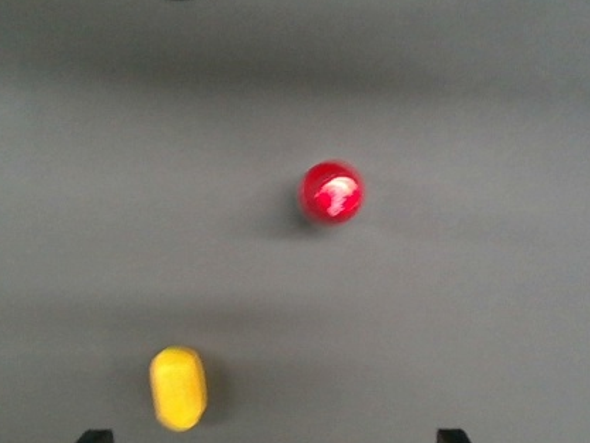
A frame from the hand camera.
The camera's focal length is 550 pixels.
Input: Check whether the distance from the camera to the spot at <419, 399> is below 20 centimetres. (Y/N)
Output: N
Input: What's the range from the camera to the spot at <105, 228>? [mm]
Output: 547 millimetres
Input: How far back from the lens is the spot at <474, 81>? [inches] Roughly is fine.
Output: 21 inches
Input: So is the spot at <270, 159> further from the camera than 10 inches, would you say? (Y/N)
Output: Y
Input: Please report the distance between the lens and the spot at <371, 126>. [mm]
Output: 540 millimetres
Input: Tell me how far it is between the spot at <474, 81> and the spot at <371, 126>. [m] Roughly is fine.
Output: 0.11 metres
